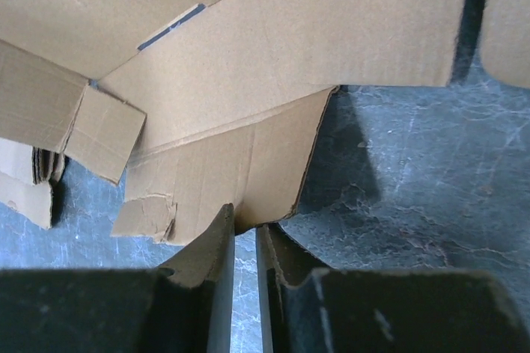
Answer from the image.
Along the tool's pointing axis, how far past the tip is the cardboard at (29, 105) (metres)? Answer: approximately 0.087 m
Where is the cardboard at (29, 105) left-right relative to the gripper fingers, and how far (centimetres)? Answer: 14.3 cm to the left
